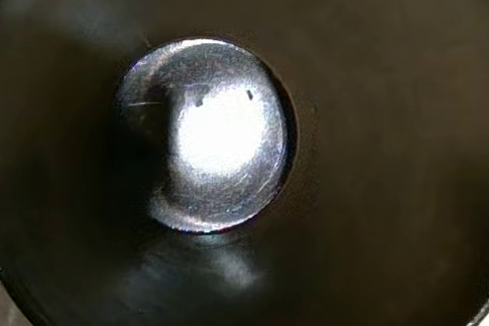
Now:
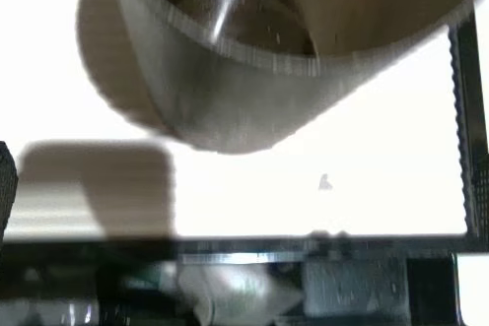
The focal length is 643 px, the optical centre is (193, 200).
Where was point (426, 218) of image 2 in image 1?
out of view
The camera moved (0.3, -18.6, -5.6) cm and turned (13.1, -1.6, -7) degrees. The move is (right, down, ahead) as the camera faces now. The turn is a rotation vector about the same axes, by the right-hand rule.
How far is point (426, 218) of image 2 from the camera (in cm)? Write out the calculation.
Match in image 1: out of view, so can't triangulate
Depth ≈ 21.4 cm
